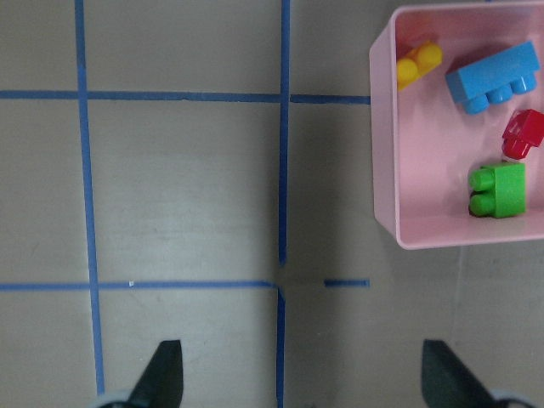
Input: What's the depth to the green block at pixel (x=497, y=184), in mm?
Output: 475 mm.
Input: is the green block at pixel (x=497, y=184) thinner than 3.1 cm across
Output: No.
